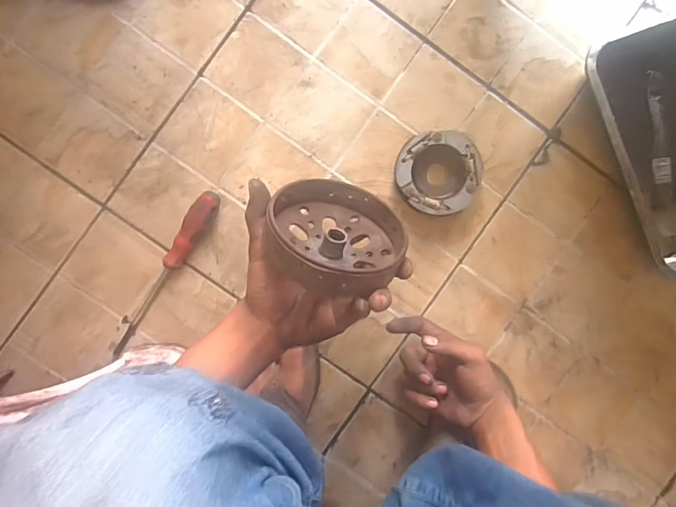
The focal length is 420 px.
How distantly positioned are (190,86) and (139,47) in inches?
3.00

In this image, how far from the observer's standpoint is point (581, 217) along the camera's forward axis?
1.693 feet

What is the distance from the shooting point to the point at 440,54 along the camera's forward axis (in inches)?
20.02

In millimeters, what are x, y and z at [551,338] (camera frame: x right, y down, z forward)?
(283, 112, 536)

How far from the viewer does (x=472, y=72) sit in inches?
20.04

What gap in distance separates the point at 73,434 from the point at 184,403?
0.039 m

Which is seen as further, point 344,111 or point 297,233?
point 344,111

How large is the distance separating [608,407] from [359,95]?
1.719 ft

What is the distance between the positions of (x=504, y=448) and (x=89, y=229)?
21.58 inches

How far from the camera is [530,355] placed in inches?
21.27

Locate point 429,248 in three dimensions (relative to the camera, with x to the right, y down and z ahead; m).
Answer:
(0.120, -0.007, 0.535)

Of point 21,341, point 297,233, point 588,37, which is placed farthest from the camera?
point 21,341

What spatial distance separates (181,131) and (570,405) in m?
0.612

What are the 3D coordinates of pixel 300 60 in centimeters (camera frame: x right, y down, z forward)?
(-4.5, -24.3, 52.1)

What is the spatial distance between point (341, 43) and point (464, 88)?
0.165 meters

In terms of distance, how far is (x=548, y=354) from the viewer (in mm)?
538

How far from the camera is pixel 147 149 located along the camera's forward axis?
54.6cm

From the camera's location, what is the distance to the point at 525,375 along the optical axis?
21.39 inches

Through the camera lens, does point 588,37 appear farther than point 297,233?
Yes

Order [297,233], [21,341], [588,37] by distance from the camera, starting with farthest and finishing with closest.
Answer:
[21,341] → [588,37] → [297,233]

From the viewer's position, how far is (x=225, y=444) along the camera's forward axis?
0.617 ft

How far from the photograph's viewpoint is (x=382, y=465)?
0.569 meters
